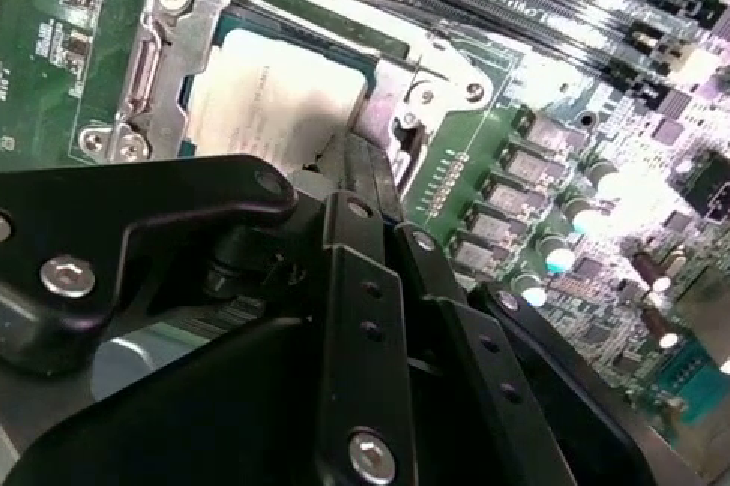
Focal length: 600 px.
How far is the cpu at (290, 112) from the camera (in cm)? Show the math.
Physical size ≈ 4.3 cm
Endpoints: (192, 83), (345, 129)
Apparent size = √((345 - 192)² + (129 - 83)²) = 160 px
Depth = focal length × physical size / apparent size = 600 × 4.3 / 160 = 16.1 cm
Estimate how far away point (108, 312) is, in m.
0.07
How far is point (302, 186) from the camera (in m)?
0.13
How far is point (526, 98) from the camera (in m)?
0.16
